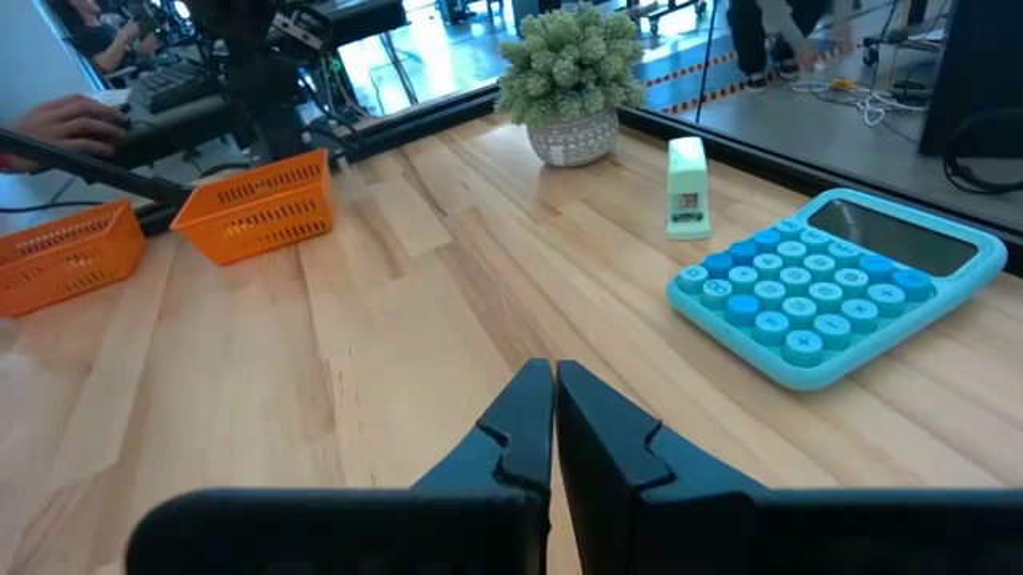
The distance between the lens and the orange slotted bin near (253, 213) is 0.504 meters.
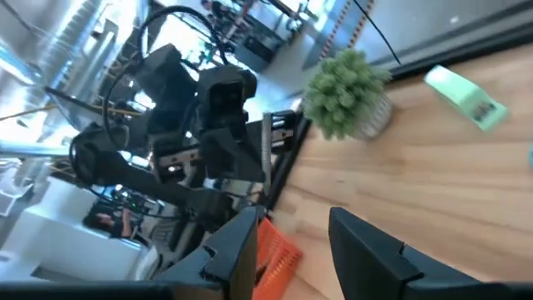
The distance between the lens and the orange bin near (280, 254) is 0.527 meters.
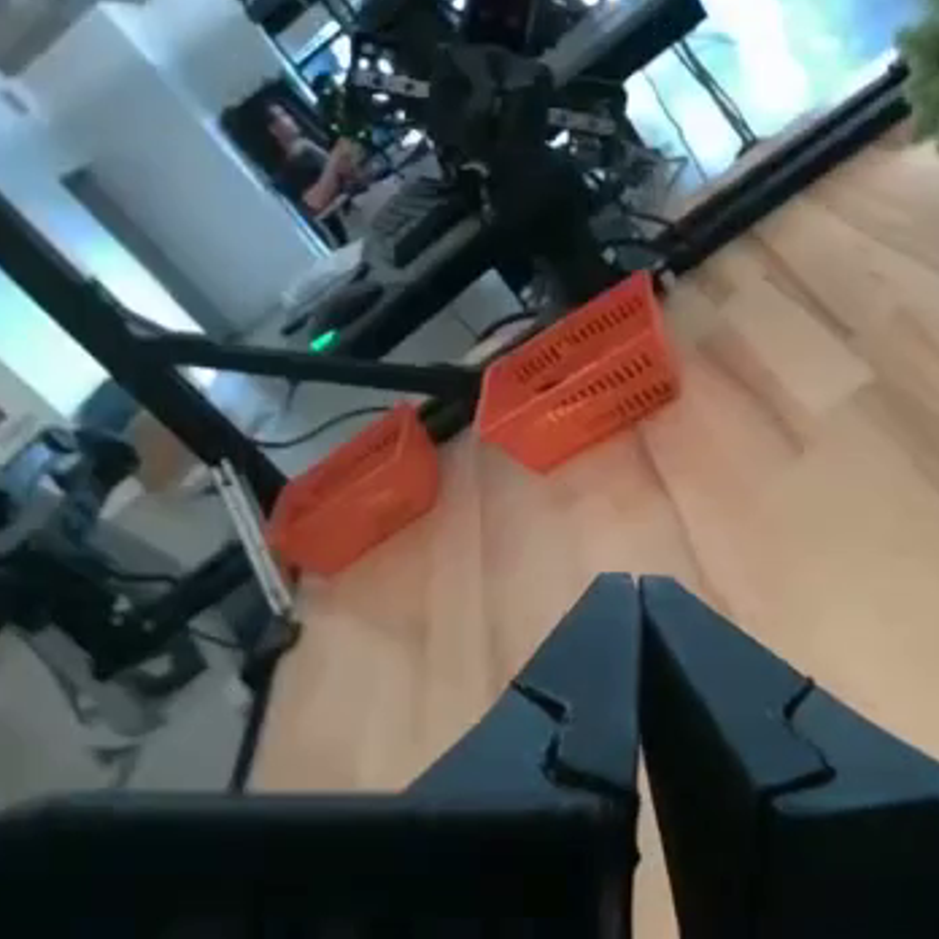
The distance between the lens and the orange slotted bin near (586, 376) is 0.594 meters.
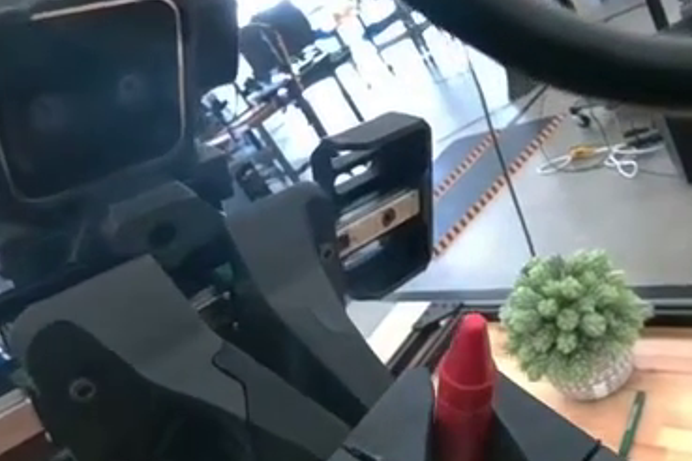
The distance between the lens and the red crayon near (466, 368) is 0.086 meters.
